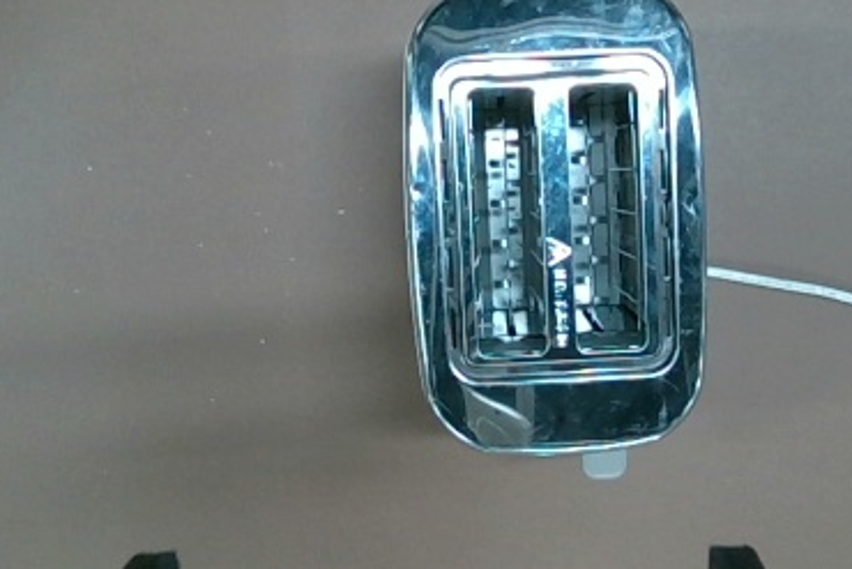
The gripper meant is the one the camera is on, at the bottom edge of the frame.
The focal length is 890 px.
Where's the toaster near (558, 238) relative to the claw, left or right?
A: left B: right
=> B
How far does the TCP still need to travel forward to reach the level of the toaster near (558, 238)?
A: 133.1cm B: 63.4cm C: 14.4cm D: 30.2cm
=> D
